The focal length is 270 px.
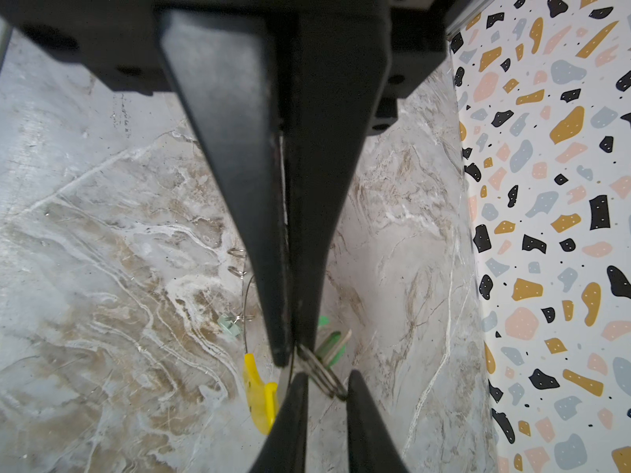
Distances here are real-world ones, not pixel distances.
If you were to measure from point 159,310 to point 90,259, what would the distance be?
7.3 cm

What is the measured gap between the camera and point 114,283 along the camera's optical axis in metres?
0.256

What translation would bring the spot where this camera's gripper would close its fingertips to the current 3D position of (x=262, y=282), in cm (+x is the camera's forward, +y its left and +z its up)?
(-2.8, 1.7, 3.9)

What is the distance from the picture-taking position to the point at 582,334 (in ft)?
1.396

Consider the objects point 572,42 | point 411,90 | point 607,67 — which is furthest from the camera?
point 572,42

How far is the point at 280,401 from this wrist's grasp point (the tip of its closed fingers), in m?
0.019

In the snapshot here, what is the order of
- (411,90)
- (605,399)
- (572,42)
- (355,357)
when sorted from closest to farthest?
(411,90) → (355,357) → (605,399) → (572,42)

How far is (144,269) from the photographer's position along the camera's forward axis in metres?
0.268

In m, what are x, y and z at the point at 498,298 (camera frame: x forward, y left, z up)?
(0.542, -0.387, -0.122)

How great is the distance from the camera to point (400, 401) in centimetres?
39.4

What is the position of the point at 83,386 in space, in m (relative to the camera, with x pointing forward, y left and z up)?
(0.234, 0.194, -0.118)

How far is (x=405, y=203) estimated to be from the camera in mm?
477

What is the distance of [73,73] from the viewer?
0.880 ft

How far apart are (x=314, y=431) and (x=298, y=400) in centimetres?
30.1

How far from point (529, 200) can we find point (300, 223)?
62.4 cm

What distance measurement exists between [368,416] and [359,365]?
32.6cm

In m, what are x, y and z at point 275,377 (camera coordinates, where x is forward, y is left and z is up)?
(0.312, 0.046, -0.153)

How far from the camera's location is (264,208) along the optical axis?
61 millimetres

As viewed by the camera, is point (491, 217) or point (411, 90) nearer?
point (411, 90)

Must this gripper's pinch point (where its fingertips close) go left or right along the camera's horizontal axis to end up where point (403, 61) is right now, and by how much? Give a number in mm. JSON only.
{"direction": "right", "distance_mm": 24}

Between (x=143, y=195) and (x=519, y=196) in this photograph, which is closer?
(x=143, y=195)

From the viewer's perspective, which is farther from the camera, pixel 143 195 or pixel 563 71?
pixel 563 71

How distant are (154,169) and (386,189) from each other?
0.340 m

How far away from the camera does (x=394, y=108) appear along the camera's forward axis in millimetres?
105

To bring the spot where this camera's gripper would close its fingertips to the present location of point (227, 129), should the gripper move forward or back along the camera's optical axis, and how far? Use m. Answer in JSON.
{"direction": "back", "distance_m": 0.041}

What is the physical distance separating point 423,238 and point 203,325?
0.385m

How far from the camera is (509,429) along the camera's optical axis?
50.1 cm
